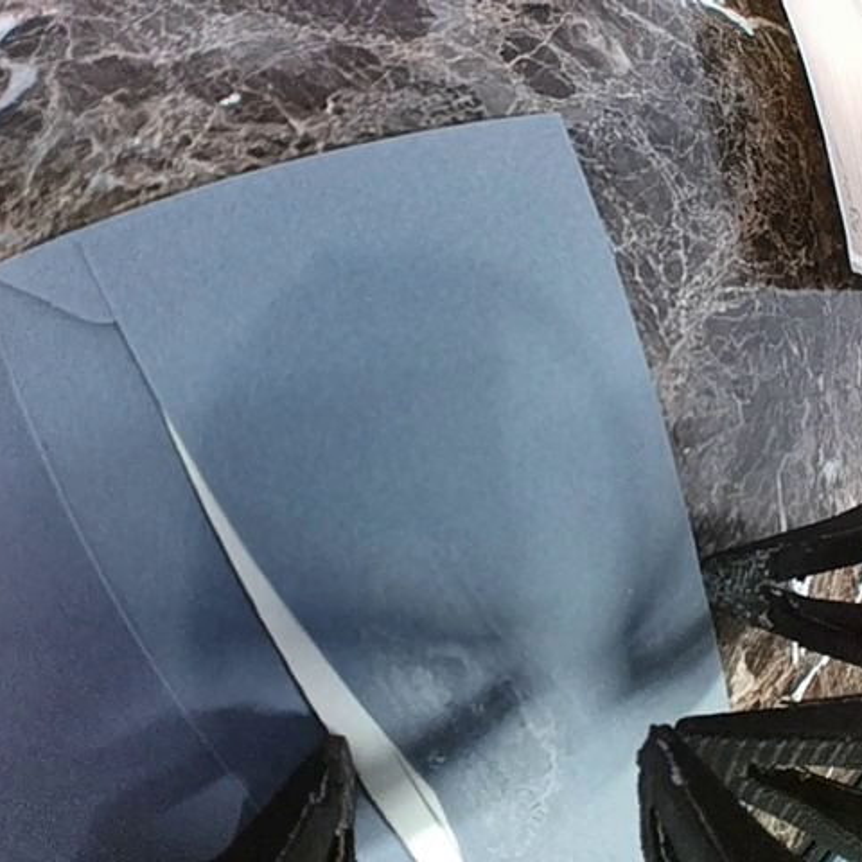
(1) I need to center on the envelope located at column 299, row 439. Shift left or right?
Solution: left
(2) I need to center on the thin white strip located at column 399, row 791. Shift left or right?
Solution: left
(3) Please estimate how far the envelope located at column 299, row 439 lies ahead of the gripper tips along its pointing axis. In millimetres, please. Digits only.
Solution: 18
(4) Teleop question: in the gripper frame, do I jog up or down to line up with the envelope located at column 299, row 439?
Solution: up
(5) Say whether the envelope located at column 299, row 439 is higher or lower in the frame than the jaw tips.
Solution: higher
